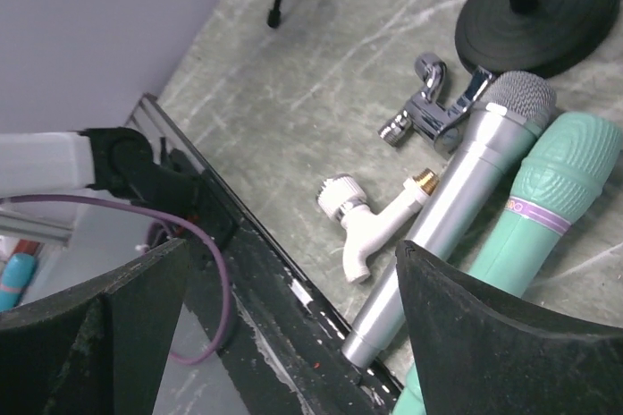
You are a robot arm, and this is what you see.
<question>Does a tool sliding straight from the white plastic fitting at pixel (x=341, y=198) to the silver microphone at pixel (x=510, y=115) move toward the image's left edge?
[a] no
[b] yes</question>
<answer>[a] no</answer>
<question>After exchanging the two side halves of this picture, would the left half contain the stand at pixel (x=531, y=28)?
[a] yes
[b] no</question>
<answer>[a] yes</answer>
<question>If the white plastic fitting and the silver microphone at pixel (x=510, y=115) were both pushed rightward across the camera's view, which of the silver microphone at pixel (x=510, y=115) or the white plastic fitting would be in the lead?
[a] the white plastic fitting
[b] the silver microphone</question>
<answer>[b] the silver microphone</answer>
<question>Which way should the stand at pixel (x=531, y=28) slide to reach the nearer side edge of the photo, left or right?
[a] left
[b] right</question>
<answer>[b] right</answer>
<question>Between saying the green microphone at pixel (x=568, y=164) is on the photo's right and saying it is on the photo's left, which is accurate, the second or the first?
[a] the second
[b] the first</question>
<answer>[b] the first</answer>
